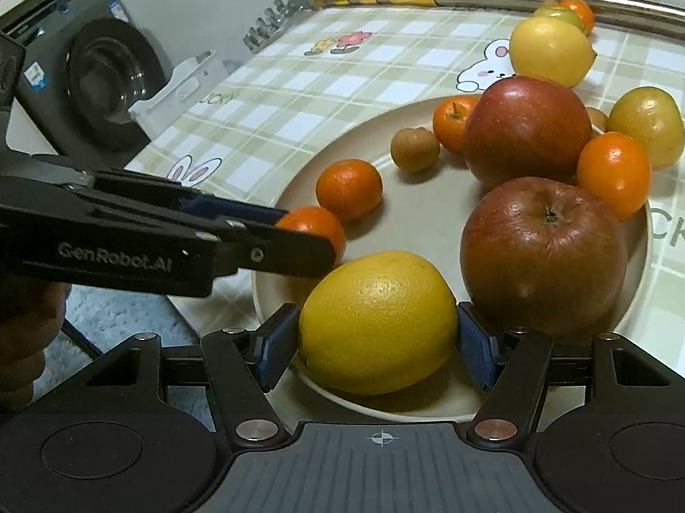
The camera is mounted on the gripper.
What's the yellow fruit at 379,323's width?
5.0 centimeters.
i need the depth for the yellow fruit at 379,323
11.7 centimeters.
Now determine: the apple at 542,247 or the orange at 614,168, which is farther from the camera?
The orange.
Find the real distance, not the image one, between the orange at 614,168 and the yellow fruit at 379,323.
11.6 centimeters.
